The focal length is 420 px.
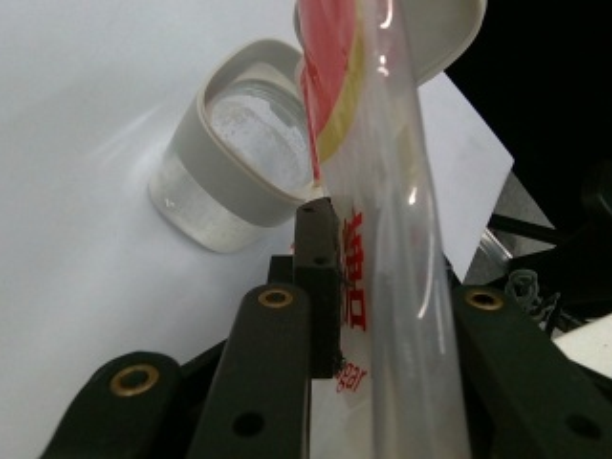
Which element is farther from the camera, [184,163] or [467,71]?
[467,71]

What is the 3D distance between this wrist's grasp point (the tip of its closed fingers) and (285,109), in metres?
0.140

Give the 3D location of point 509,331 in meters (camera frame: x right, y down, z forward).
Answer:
(0.033, 0.017, 0.066)

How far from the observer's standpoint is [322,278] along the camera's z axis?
85 mm

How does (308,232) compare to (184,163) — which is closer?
(308,232)

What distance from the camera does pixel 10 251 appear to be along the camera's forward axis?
209mm

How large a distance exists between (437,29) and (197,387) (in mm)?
174

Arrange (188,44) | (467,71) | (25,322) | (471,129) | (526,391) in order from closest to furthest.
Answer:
(526,391) < (25,322) < (188,44) < (471,129) < (467,71)

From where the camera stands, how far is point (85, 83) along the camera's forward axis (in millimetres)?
250

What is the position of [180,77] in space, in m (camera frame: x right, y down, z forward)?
(-0.085, -0.104, 0.284)

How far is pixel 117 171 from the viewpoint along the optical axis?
0.807 ft

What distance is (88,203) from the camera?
0.767 ft

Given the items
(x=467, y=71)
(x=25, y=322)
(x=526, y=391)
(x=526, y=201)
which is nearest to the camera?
(x=526, y=391)

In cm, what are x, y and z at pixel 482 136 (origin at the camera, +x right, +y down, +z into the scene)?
(19.3, -10.1, 44.8)

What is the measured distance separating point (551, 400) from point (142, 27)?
31.1 cm

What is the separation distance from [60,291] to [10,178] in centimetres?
6.5

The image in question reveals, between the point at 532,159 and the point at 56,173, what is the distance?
1.281 metres

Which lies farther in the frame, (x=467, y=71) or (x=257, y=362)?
(x=467, y=71)

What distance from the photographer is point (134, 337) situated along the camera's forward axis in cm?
22.7

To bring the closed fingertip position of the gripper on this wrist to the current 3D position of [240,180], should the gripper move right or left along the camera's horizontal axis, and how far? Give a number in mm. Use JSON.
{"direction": "left", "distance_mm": 40}

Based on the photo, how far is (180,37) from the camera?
0.961ft

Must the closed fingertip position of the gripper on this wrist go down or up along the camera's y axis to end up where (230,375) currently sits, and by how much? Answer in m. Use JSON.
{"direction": "down", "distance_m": 0.019}

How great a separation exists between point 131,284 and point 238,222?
76mm

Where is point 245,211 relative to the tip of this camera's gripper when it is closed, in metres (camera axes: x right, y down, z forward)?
(-0.040, -0.011, 0.084)

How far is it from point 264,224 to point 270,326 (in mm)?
138

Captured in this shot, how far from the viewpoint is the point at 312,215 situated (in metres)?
0.110

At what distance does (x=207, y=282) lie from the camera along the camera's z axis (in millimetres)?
256
